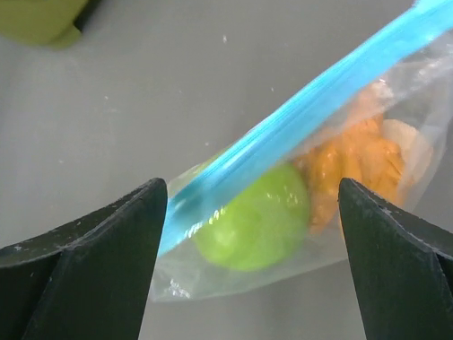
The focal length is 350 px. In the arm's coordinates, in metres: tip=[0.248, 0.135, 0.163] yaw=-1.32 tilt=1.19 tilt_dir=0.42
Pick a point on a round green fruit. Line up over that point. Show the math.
Round green fruit: at (259, 228)
Where the gripper would land: (252, 184)
Offset right in the picture ~ -0.024 m
Offset up in the picture ~ -0.017 m
Picture right, in the arm's axes = (cos(yaw), sin(yaw)) = (cos(-1.32), sin(-1.32)) = (0.248, -0.969)
Picture up, in the arm's axes = (-sin(yaw), cos(yaw)) = (0.969, 0.248)
Move = offset right * picture right + offset up * picture up = -0.024 * (0.248, -0.969) + (-0.017) * (0.969, 0.248) = (-0.022, 0.019) m
Goal = tip + move = (0.248, 0.135) + (-0.022, 0.019) = (0.226, 0.154) m
Length of the move = sqrt((-0.022)**2 + 0.019**2) = 0.029 m
Already lined up (within 0.02 m)? 0.029 >= 0.02, so no
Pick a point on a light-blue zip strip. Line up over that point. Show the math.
Light-blue zip strip: at (295, 119)
Where the gripper would land: (252, 184)
Offset right in the picture ~ 0.021 m
Offset up in the picture ~ 0.023 m
Picture right, in the arm's axes = (cos(yaw), sin(yaw)) = (cos(-1.32), sin(-1.32)) = (0.248, -0.969)
Picture up, in the arm's axes = (-sin(yaw), cos(yaw)) = (0.969, 0.248)
Move = offset right * picture right + offset up * picture up = 0.021 * (0.248, -0.969) + 0.023 * (0.969, 0.248) = (0.027, -0.015) m
Goal = tip + move = (0.248, 0.135) + (0.027, -0.015) = (0.275, 0.120) m
Length of the move = sqrt(0.027**2 + (-0.015)**2) = 0.031 m
Already lined up (within 0.02 m)? 0.031 >= 0.02, so no
